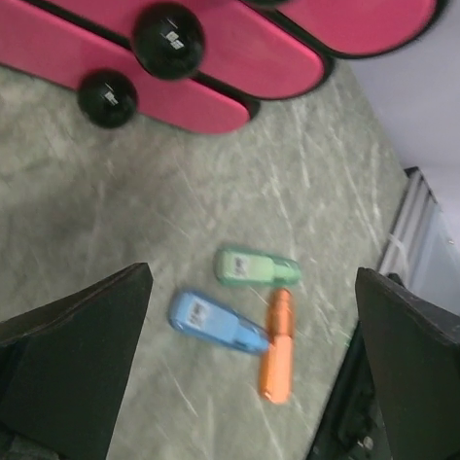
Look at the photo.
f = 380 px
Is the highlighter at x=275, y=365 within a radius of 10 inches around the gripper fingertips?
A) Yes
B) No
A
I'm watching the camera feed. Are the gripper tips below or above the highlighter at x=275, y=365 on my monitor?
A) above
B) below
A
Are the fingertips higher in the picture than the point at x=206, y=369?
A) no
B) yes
B
